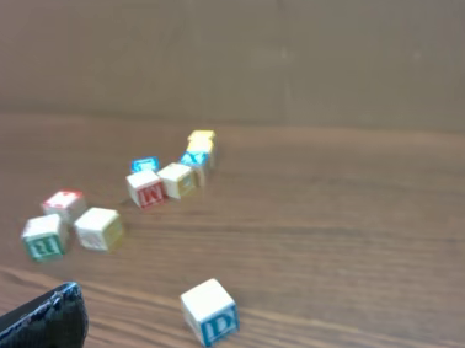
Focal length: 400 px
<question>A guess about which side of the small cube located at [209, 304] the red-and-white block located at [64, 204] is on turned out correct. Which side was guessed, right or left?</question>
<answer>left</answer>
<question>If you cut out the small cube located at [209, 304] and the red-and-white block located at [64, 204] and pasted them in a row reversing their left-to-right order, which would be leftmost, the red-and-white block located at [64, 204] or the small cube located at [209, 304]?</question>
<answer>the small cube</answer>
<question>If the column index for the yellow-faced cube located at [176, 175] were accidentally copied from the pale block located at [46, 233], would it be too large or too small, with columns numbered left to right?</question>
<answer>too small</answer>
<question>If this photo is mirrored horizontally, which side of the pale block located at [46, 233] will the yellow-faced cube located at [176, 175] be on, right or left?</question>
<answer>left</answer>
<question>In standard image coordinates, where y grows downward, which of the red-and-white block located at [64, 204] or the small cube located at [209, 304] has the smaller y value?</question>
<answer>the red-and-white block</answer>
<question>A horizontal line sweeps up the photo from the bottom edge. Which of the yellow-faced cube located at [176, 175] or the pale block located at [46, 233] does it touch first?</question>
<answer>the pale block</answer>
